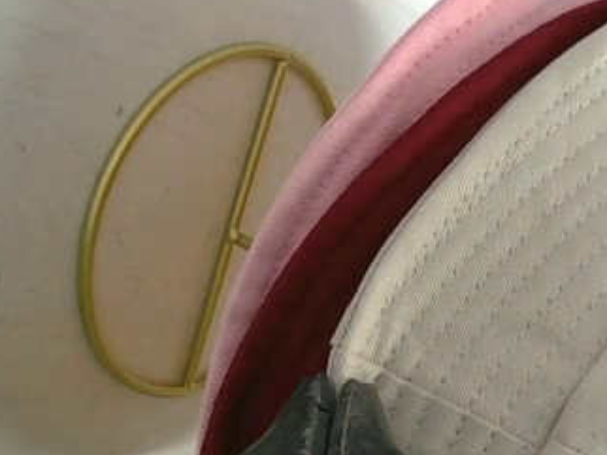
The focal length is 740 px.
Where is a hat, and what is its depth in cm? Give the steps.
Location: (281, 350)
Edge pixels: (203, 429), (562, 16)
Size in the image = sqrt((562 - 203)^2 + (429 - 16)^2) = 547 px
Actual size ≈ 12.5 cm
Distance = focal length * actual size / size in the image = 740 * 12.5 / 547 = 16.9 cm
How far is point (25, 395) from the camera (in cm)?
24.3
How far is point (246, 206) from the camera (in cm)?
30.1
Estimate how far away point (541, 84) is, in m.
0.17
